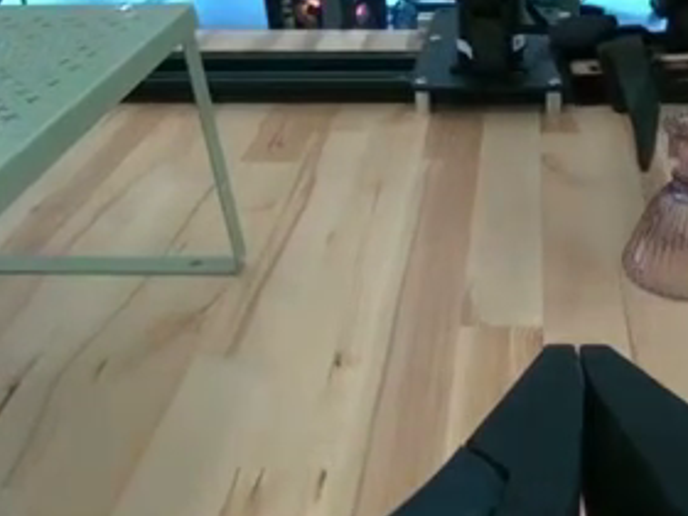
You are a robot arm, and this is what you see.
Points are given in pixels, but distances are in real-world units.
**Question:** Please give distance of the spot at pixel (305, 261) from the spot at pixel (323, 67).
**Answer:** Roughly 297 mm in a straight line.

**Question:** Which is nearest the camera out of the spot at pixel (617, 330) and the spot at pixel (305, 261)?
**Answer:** The spot at pixel (617, 330), I think.

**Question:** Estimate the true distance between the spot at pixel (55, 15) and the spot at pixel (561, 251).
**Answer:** Looks like 298 mm.

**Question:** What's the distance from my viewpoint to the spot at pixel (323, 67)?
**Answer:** It's about 739 mm away.

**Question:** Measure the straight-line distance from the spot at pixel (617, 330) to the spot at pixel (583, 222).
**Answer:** Somewhere around 112 mm.

